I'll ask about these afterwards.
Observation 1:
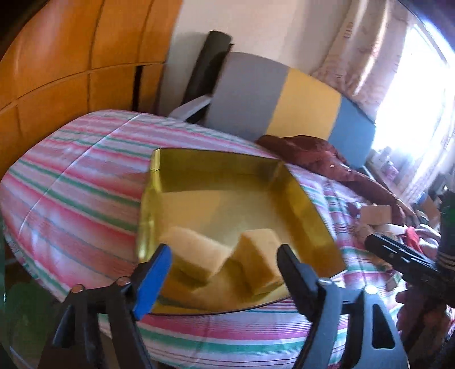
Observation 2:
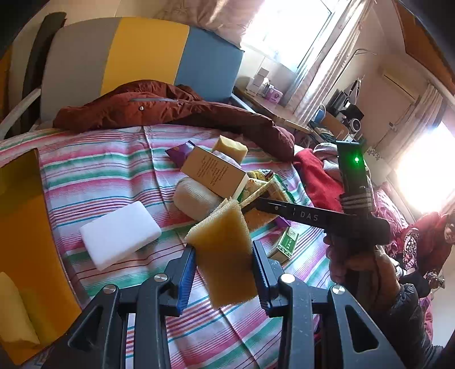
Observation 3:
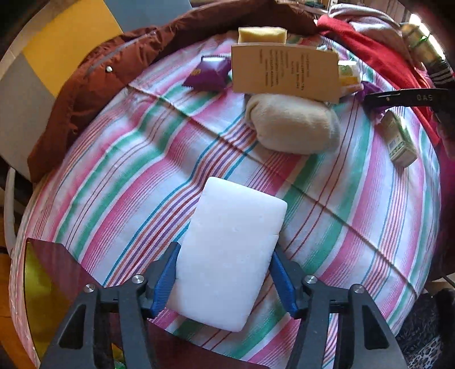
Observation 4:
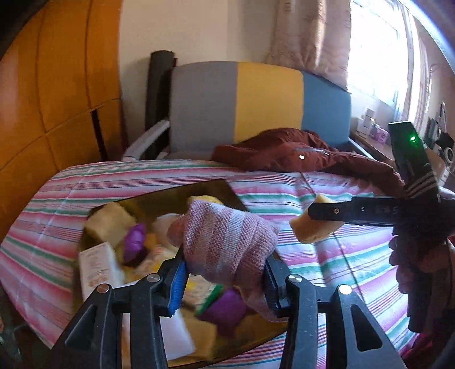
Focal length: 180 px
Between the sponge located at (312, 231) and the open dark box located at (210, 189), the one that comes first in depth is the sponge.
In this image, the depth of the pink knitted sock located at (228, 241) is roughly 9.1 cm.
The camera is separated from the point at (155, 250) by 21.1 cm.
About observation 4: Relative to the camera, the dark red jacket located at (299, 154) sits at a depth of 42.6 cm.
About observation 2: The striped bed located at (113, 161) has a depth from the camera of 26.5 cm.
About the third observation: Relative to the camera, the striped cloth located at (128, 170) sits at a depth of 15.8 cm.
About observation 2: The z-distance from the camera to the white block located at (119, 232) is 17.7 cm.
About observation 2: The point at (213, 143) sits 43.1 cm from the camera.
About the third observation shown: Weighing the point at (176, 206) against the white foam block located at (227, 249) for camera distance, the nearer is the white foam block located at (227, 249).
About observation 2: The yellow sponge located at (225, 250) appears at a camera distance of 10.9 cm.
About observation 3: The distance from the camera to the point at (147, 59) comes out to 20.1 cm.
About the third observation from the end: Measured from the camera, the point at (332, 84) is 119.8 cm away.
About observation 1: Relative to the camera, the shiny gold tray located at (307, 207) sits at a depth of 29.8 cm.
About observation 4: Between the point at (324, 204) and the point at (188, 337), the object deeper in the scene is the point at (324, 204).
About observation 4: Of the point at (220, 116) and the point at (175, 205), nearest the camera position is the point at (175, 205).
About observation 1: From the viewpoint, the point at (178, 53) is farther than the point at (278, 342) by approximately 80.0 cm.
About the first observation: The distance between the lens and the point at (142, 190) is 28.4 cm.
